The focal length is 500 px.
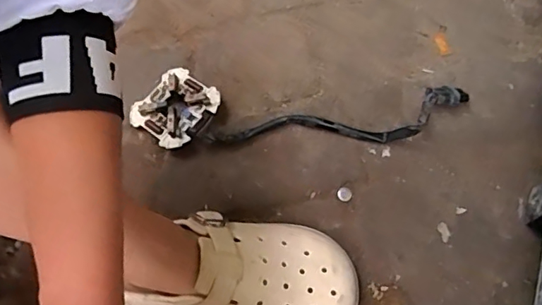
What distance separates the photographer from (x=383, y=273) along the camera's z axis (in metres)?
0.52

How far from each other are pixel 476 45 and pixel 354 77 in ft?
0.49

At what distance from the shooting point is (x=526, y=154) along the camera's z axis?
55.4 centimetres

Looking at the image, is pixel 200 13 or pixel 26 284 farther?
pixel 200 13

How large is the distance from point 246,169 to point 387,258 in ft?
0.59

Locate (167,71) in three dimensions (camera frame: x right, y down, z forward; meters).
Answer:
(-0.125, -0.097, 0.599)

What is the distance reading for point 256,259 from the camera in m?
0.46

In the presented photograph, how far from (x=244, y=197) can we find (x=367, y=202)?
135 millimetres

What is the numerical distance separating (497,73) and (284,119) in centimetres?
25.8

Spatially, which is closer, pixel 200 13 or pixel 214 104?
pixel 214 104

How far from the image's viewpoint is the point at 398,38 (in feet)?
1.99

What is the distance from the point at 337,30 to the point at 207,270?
34.4cm

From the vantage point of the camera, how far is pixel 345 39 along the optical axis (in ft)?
2.01

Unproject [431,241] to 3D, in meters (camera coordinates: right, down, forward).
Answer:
(0.170, 0.094, 0.525)

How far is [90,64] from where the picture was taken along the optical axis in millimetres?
269

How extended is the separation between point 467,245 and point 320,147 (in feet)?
0.61

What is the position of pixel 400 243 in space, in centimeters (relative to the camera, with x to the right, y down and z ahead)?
(13.7, 9.7, 52.5)

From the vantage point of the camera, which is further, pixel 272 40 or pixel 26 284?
pixel 272 40

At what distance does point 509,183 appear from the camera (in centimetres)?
54.2

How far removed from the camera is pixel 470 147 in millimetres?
560

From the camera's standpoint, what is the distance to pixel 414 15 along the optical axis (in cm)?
62.0
